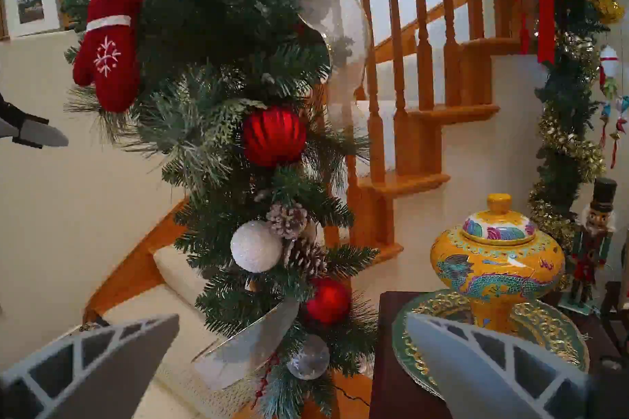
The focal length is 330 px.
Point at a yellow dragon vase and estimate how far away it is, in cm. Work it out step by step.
Pixel: (497, 261)
Endpoints: (460, 227), (531, 298)
Apparent size = √((531 − 460)² + (298 − 227)²) = 100 px
Real size ≈ 10.8 cm
Depth = focal length × real size ÷ apparent size = 330 × 10.8 ÷ 100 = 35.6 cm
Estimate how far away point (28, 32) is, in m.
1.270
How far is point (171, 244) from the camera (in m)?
1.890
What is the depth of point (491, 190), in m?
1.007
